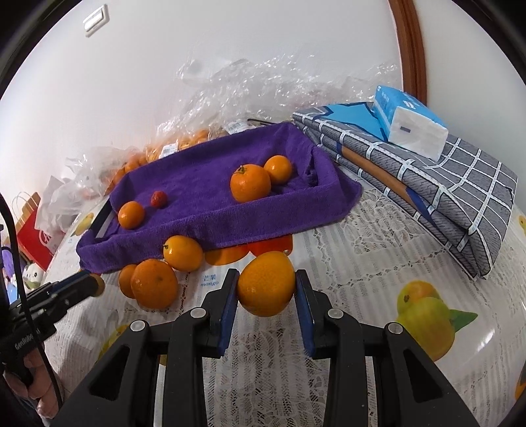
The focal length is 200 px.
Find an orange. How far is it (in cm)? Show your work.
Pixel: (267, 282)
Endpoints: (237, 283), (295, 283)
Size in pixels = 295 − 237 = 58 px
Real size ≈ 3.1 cm
Depth = focal length × real size ÷ size in pixels = 200 × 3.1 ÷ 58 = 10.7 cm
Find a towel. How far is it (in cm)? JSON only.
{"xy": [322, 186], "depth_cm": 16.2}
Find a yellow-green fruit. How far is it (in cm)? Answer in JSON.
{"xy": [426, 319], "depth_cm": 9.5}
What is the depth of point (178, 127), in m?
0.400
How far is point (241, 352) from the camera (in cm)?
11.4
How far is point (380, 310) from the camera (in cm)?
11.3
